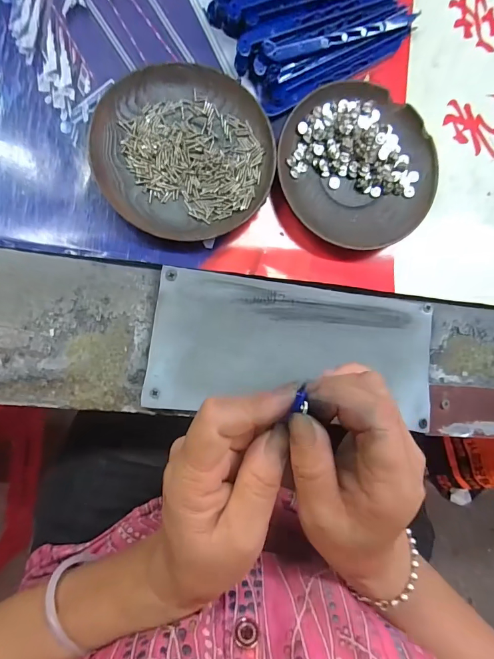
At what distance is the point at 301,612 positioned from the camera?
0.231 meters

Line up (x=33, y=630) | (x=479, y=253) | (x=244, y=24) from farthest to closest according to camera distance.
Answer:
1. (x=479, y=253)
2. (x=244, y=24)
3. (x=33, y=630)

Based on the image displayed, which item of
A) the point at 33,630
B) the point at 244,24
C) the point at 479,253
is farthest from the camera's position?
the point at 479,253

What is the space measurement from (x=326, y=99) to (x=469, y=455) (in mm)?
751

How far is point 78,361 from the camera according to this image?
24.7 centimetres

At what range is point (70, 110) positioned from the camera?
0.825ft

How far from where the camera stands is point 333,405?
0.580 ft

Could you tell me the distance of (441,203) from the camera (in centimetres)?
28.4

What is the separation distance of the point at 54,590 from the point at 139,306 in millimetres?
189

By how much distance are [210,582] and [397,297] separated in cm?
21.7

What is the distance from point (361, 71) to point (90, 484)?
39.9cm

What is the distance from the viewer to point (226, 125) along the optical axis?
10.15 inches

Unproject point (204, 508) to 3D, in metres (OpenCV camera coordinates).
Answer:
(-0.020, 0.086, 0.180)

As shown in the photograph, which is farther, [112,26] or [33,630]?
[112,26]

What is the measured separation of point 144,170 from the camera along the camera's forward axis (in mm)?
247

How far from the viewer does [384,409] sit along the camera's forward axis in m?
0.171

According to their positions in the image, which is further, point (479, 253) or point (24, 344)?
point (479, 253)

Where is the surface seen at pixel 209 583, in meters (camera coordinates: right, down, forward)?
(-0.019, 0.129, 0.191)

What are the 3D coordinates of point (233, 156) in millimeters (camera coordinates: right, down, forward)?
(-9, -118, 256)

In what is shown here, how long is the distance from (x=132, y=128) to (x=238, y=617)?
31.1 centimetres

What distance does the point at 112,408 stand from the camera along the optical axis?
0.816 feet

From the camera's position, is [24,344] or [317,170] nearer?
[24,344]

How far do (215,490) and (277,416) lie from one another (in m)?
0.051
